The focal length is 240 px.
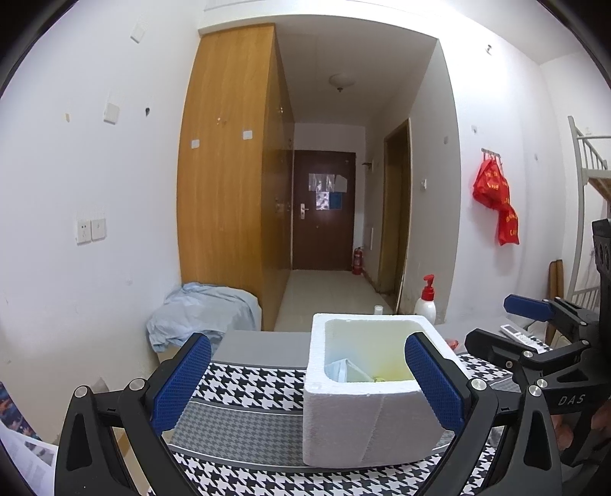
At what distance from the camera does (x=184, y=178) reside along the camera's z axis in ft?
4.344

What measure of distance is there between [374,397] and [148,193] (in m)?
1.367

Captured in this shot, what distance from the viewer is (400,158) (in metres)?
2.503

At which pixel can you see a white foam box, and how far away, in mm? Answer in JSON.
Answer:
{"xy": [367, 416], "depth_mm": 192}

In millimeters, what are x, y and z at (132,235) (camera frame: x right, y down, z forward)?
(-883, -148, 939)

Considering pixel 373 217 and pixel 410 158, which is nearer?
pixel 410 158

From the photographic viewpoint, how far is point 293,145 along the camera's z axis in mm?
3522

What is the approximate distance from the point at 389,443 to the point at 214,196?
148.8cm

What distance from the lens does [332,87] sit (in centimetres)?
219.8

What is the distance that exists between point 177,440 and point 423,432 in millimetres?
344

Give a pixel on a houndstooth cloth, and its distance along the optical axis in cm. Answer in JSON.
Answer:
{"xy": [244, 389], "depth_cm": 38.5}

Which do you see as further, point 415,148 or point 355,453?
point 415,148

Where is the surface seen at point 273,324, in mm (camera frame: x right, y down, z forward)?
(-299, 528, 2048)

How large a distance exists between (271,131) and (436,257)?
1.561 meters

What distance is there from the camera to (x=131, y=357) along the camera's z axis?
883 mm

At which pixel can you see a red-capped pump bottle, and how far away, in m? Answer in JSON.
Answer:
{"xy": [426, 301], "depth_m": 0.438}

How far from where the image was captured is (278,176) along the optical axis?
2.090m

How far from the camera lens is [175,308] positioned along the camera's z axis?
3.929 ft

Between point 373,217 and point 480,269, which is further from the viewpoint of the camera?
point 373,217

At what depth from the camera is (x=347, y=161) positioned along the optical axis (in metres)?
3.681
